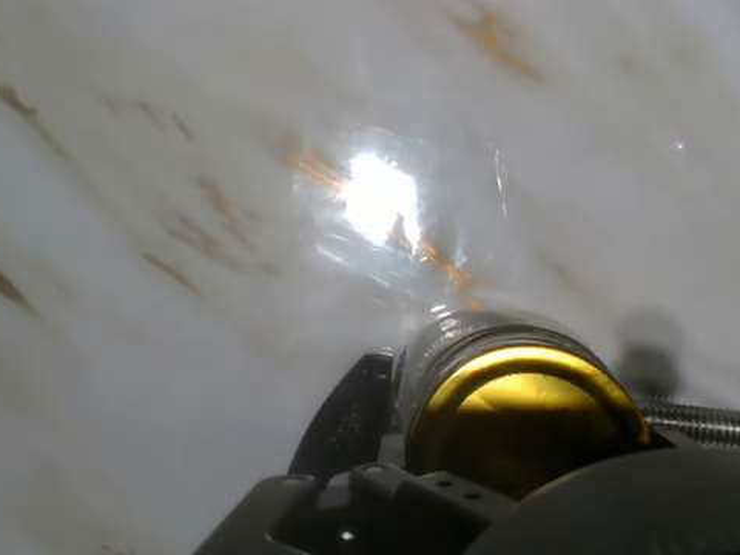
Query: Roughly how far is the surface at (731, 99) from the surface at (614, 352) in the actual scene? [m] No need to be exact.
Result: 0.12 m.
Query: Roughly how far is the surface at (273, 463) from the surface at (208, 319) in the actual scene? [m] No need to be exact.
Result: 0.07 m.
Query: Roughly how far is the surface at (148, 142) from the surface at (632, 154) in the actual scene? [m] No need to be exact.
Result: 0.21 m.
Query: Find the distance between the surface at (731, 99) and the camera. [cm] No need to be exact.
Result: 30 cm.
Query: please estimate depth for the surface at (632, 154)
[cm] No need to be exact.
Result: 30 cm.
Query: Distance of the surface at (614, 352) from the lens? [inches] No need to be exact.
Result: 12 in.
